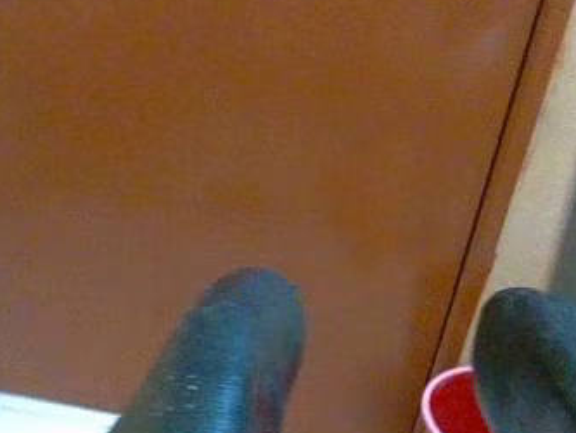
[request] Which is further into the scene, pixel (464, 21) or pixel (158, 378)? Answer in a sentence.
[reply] In terms of distance to the camera, between pixel (464, 21) and pixel (158, 378) the larger belongs to pixel (464, 21).
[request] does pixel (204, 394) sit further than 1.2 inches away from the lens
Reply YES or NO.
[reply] YES
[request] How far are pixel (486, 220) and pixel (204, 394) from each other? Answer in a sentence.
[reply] In the real scene, pixel (486, 220) and pixel (204, 394) are separated by 38.5 inches, point to point.
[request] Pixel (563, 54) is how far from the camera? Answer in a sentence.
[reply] From the viewpoint of this photo, pixel (563, 54) is 35.9 inches away.
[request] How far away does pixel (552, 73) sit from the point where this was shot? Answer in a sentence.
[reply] From the viewpoint of this photo, pixel (552, 73) is 36.3 inches away.
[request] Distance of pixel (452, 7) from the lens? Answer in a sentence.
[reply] The image puts pixel (452, 7) at a depth of 35.4 inches.
